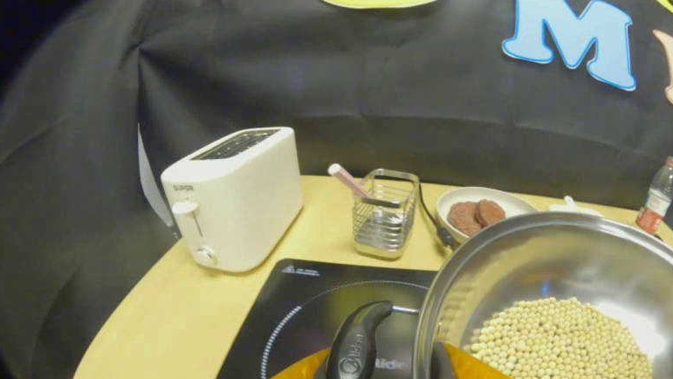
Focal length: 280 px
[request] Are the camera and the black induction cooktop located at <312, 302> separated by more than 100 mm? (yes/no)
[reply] Yes.
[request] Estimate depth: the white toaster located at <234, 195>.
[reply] About 34.5 cm.
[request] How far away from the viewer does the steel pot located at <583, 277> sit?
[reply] About 17.8 cm.
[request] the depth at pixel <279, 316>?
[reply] About 24.6 cm.
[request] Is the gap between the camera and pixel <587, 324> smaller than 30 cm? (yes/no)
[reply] Yes.
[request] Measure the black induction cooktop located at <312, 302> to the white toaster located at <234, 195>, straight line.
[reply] About 18.3 cm.
